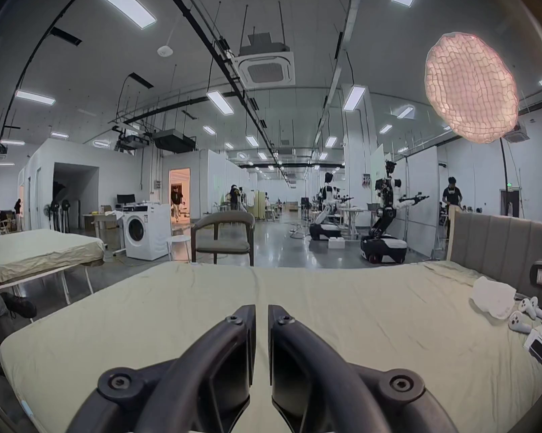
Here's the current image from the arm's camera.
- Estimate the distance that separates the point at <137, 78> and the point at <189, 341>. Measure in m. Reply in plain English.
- Somewhere around 7.44 m.
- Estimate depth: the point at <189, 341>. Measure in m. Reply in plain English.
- Looks like 0.42 m.
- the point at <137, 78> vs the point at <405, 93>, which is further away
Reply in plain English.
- The more distant is the point at <405, 93>.
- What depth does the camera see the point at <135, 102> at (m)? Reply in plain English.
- Its depth is about 5.42 m.
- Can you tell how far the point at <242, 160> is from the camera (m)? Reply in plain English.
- The camera is 8.36 m from the point at <242, 160>.
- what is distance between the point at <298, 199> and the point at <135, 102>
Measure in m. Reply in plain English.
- approx 7.99 m
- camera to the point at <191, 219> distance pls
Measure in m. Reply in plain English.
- About 7.34 m.
